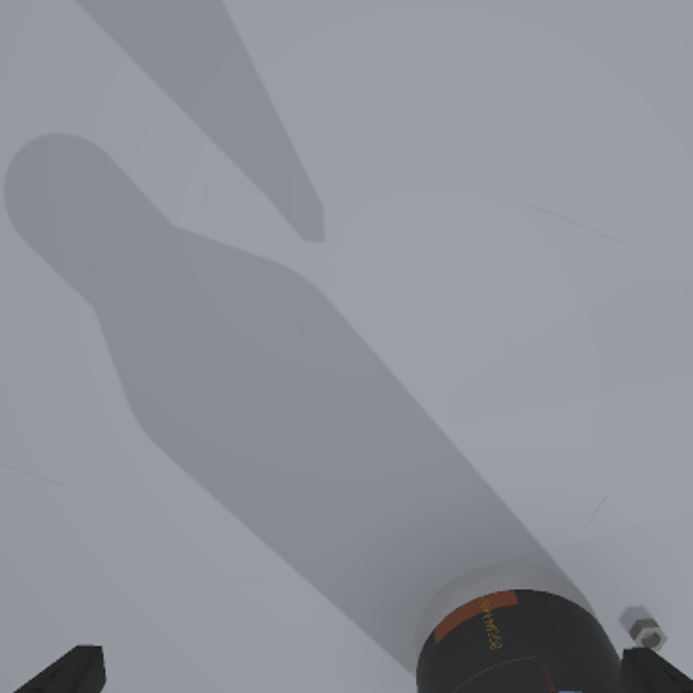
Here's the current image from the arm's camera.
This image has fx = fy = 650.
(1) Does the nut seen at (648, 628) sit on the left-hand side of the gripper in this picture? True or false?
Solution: False.
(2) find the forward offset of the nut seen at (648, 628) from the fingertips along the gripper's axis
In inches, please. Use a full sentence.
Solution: Measured along the approach axis, the fingertips are short of the nut seen at (648, 628) by 2.9 inches.
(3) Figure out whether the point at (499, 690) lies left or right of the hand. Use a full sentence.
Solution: To center on the point at (499, 690), the arm must translate right.
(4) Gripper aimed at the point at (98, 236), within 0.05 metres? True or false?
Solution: False.
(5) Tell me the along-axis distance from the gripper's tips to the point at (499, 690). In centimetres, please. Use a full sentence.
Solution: Only counting the approach direction, the point at (499, 690) is forward of the fingertip plane by 2.5 centimetres.
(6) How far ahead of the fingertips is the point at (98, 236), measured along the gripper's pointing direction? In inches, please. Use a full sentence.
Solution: Measured along the approach axis, the fingertips are short of the point at (98, 236) by 3.2 inches.
